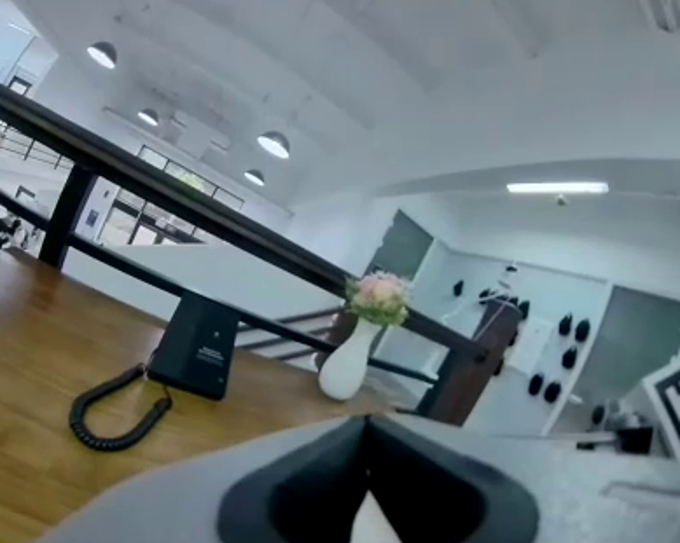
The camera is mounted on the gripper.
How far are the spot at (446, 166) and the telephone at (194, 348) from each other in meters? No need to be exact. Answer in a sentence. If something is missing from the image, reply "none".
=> In the real scene, the spot at (446, 166) and the telephone at (194, 348) are separated by 2.5 meters, point to point.
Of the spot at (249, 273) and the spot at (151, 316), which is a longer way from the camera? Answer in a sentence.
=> Checking the spot at (249, 273) against the spot at (151, 316), the farther from the camera turns out to be the spot at (249, 273).
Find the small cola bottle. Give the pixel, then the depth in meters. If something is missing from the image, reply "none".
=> none
